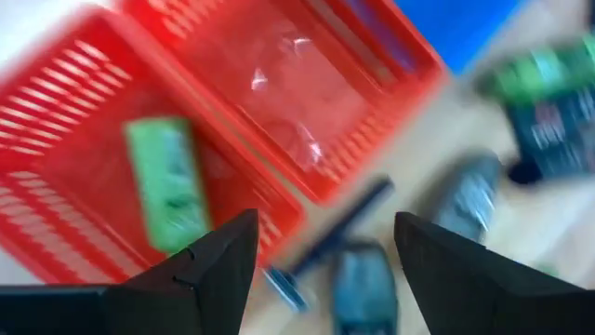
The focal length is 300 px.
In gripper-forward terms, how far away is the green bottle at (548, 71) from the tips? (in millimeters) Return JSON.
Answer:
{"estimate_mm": 146}
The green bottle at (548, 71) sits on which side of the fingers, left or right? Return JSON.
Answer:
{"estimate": "right"}
